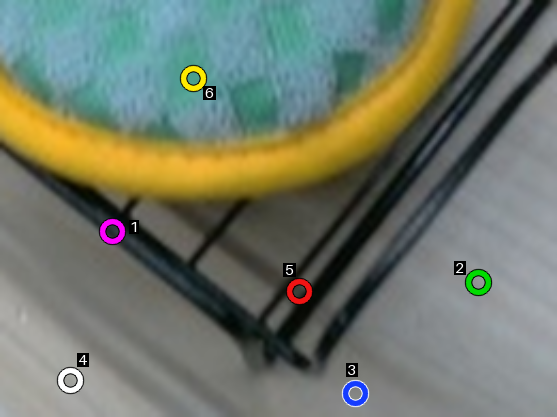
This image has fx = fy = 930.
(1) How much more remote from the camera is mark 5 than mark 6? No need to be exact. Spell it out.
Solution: Five centimetres.
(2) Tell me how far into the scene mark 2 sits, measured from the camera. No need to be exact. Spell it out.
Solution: Twenty-one centimetres.
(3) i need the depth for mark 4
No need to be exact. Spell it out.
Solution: Twenty-one centimetres.
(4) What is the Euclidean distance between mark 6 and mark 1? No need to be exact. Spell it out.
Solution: Four centimetres.
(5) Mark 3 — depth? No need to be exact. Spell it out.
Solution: Twenty-one centimetres.
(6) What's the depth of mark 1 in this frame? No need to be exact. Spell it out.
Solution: Nineteen centimetres.
